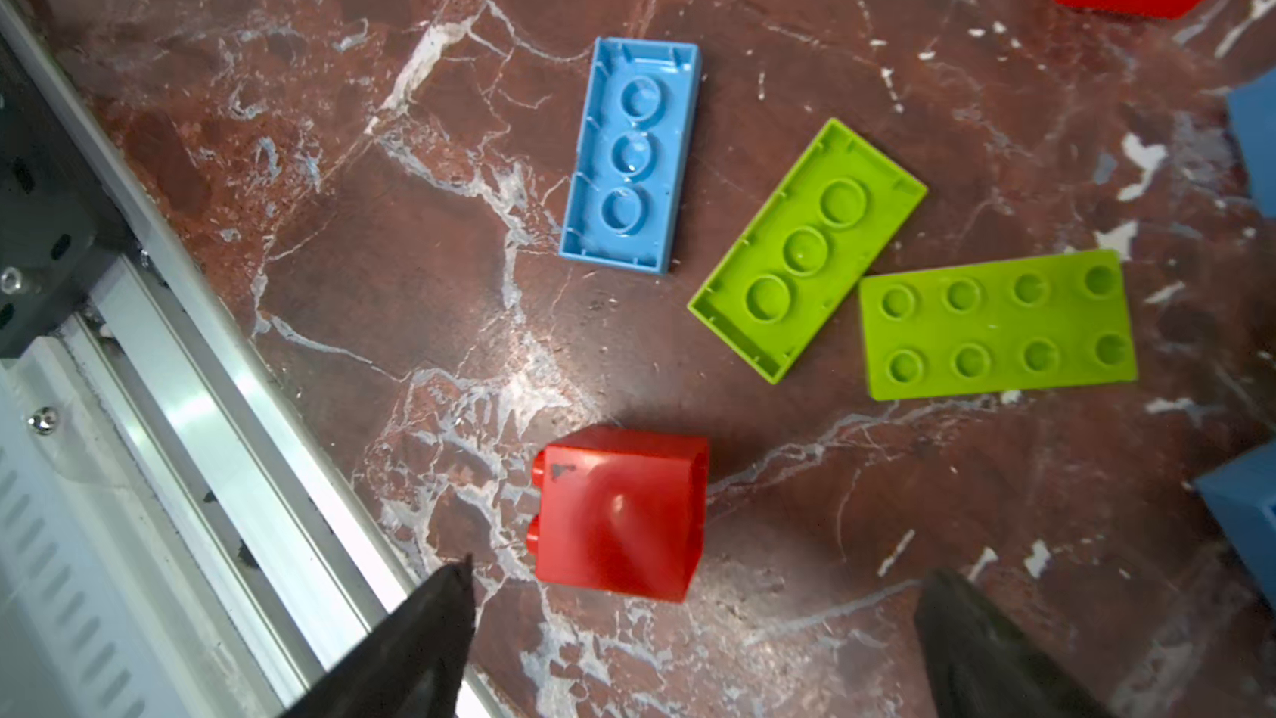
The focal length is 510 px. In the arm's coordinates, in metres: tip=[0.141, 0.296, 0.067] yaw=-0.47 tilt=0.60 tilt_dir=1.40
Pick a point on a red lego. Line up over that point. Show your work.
Red lego: pixel (623, 516)
Going straight down, the gripper lands at: (722, 499)
Error right in the picture ≈ -0.021 m
Error up in the picture ≈ 0.003 m
Picture right, in the arm's axes = (cos(yaw), sin(yaw)) = (cos(-0.47), sin(-0.47)) = (0.892, -0.453)
Picture up, in the arm's axes = (-sin(yaw), cos(yaw)) = (0.453, 0.892)
Move = error right · picture right + error up · picture up = -0.021 · (0.892, -0.453) + 0.003 · (0.453, 0.892) = (-0.017, 0.012) m
New position = tip + move = (0.141, 0.296) + (-0.017, 0.012) = (0.124, 0.308) m
Length of the move = √((-0.017)² + 0.012²) = 0.021 m
Lined up before moving (within 0.02 m)? 0.021 ≥ 0.02, so no
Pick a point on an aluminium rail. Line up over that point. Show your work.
Aluminium rail: pixel (176, 352)
Going straight down, the gripper lands at: (722, 499)
Error right in the picture ≈ -0.205 m
Error up in the picture ≈ 0.042 m
Picture right, in the arm's axes = (cos(yaw), sin(yaw)) = (cos(-0.47), sin(-0.47)) = (0.892, -0.453)
Picture up, in the arm's axes = (-sin(yaw), cos(yaw)) = (0.453, 0.892)
Move = error right · picture right + error up · picture up = -0.205 · (0.892, -0.453) + 0.042 · (0.453, 0.892) = (-0.164, 0.130) m
New position = tip + move = (0.141, 0.296) + (-0.164, 0.130) = (-0.023, 0.426) m
Length of the move = √((-0.164)² + 0.130²) = 0.209 m
Lined up before moving (within 0.02 m)? 0.209 ≥ 0.02, so no
